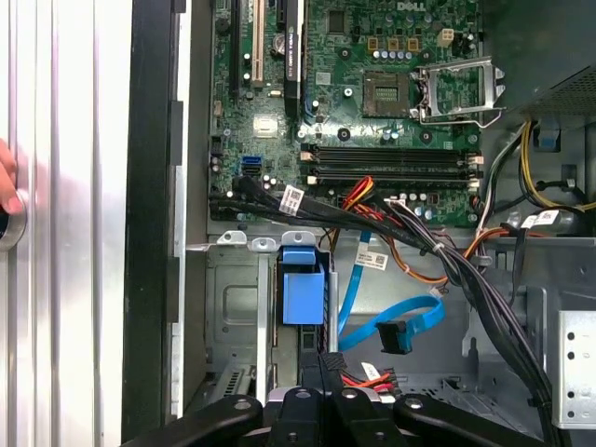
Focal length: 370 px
**Tell me how far into the scene the disk at 304,290 sits, measured from the camera. Answer in cm. Digits only.**
19.1

**Straight-line distance, point 215,370 to the disk at 304,290 in cm? Digits only.**
19.6

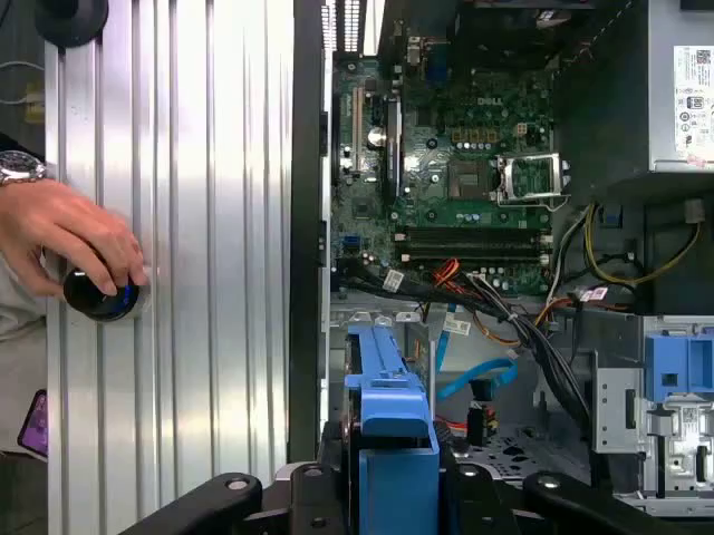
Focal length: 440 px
**Tell me how far into the scene the round knob at 102,294 sits, measured from the camera. Answer in cm. Digits only.**
42.5

**Straight-line distance, the ribbed table at 191,223 to the round knob at 102,294 in cm? Digits only.**
11.3

